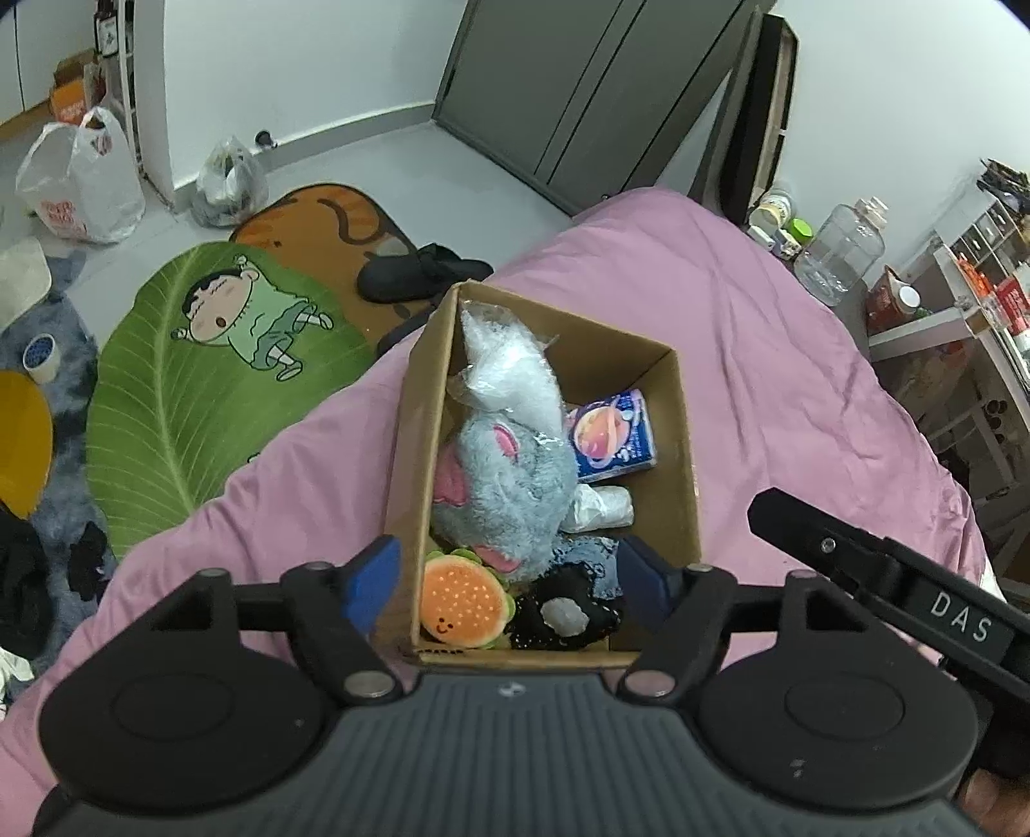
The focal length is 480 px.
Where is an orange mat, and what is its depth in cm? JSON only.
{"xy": [322, 219], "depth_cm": 99.4}
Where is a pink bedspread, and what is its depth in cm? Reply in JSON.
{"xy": [741, 310], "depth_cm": 51.0}
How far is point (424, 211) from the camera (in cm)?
113.2
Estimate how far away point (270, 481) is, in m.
0.262
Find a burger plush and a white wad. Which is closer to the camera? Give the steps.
Burger plush: pixel (464, 602), depth ≈ 24.3 cm
White wad: pixel (602, 509), depth ≈ 29.1 cm
Comparison: 24.3 < 29.1
Closer to the camera: burger plush
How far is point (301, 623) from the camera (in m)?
0.074
